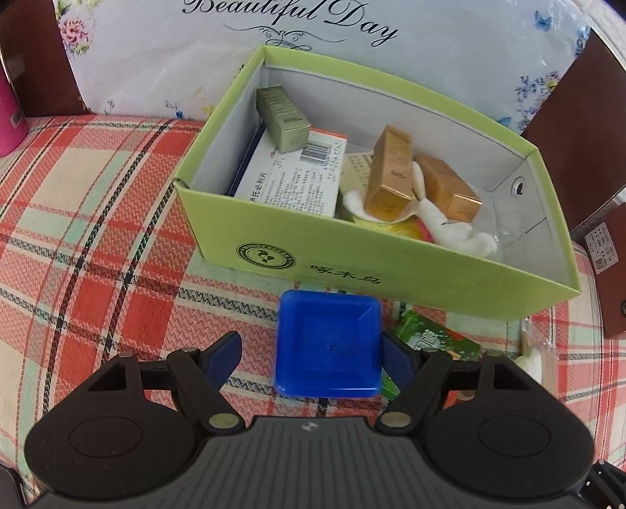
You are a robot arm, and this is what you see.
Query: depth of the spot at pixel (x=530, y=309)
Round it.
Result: Estimated at 7 in.
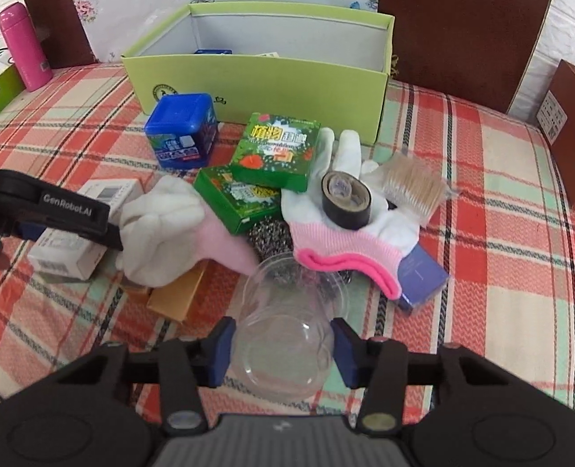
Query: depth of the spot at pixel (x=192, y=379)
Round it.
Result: Estimated at 3 in.
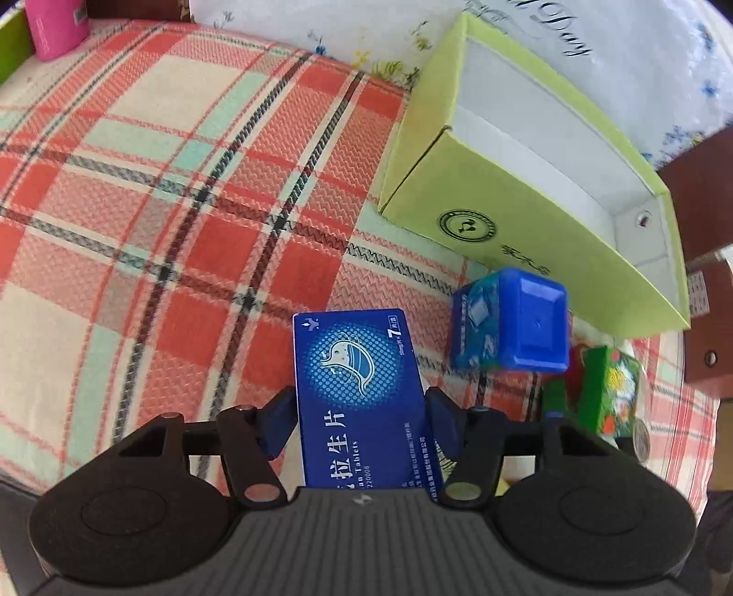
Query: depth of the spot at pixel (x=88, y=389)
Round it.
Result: Estimated at 5 in.
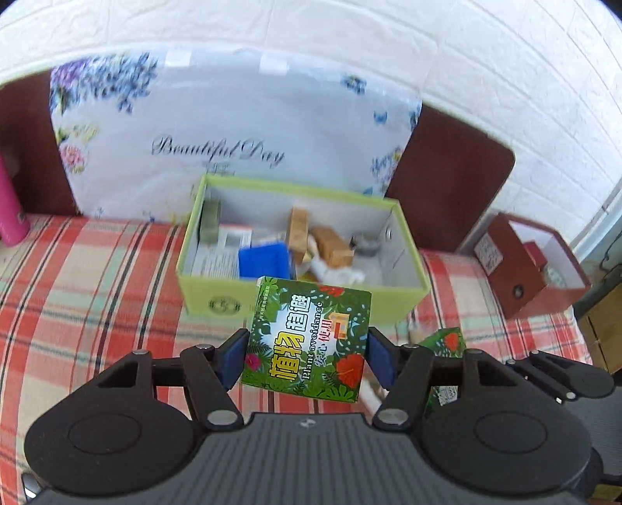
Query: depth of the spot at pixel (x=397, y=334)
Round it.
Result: Estimated at 15 in.
